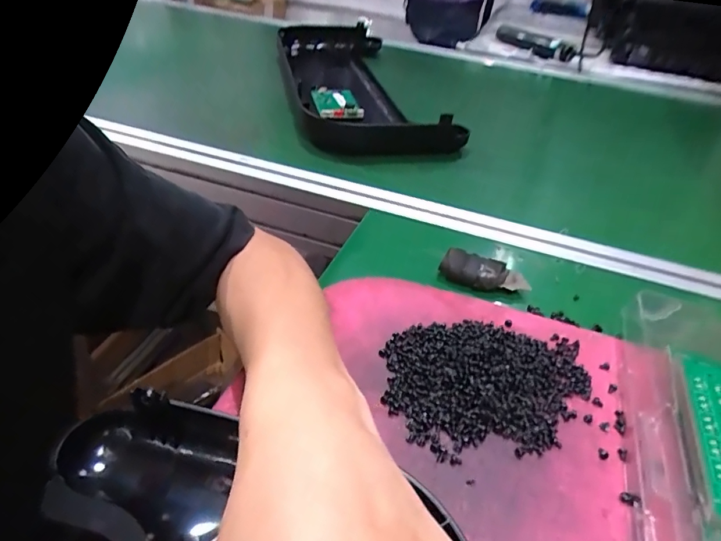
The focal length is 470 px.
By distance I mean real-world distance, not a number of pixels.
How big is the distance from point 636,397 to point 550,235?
197 mm

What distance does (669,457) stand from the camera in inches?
10.41

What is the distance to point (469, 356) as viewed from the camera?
308 mm

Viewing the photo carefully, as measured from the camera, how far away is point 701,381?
29.0 centimetres

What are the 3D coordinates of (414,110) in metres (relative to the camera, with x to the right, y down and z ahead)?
(0.108, -0.317, 0.930)

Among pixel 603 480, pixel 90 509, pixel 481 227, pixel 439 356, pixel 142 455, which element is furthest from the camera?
pixel 481 227

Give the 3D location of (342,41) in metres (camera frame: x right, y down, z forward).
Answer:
(-0.036, -0.466, 0.954)

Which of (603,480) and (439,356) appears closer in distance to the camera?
(603,480)

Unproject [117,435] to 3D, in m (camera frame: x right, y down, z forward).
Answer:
(-0.125, 0.085, 0.242)

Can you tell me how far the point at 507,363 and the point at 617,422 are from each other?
0.07 meters

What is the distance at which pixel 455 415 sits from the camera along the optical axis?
0.924 feet

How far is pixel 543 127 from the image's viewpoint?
2.283ft

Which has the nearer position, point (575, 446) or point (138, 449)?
point (138, 449)

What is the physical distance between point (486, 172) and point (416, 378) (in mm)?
350

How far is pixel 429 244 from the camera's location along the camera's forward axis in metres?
0.45

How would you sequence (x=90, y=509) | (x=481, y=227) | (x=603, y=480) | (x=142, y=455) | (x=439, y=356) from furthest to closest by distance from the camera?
(x=481, y=227), (x=439, y=356), (x=603, y=480), (x=142, y=455), (x=90, y=509)

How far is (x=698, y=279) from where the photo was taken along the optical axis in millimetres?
422

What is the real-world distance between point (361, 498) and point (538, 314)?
0.24 m

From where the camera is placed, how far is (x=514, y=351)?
0.32 metres

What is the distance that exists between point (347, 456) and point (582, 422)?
0.610ft

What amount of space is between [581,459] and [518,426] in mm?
38

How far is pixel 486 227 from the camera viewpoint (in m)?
0.47
